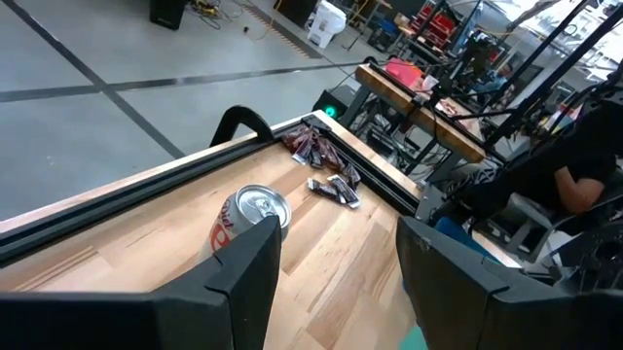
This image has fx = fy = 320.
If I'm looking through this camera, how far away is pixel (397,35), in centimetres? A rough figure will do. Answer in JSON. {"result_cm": 587}
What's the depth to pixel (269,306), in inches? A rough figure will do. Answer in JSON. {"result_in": 3}
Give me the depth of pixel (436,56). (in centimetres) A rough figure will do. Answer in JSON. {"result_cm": 270}
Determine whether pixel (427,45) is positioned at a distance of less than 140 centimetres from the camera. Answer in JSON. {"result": false}
